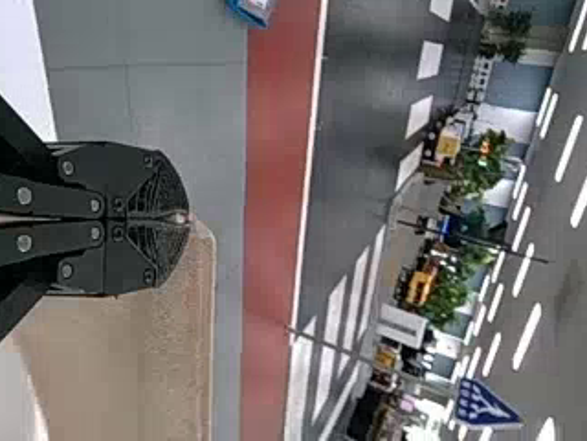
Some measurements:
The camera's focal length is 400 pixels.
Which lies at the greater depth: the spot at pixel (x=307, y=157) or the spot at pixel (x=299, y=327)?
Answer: the spot at pixel (x=299, y=327)
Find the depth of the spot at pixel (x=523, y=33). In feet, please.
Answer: 38.4ft
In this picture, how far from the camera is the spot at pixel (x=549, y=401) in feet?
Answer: 14.6ft
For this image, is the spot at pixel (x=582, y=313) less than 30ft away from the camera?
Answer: yep
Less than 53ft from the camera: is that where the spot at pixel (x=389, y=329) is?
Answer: yep
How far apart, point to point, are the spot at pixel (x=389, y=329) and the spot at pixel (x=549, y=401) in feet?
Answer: 10.8ft
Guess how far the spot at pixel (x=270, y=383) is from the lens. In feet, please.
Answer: 12.0ft
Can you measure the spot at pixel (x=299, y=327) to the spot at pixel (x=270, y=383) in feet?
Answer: 2.0ft
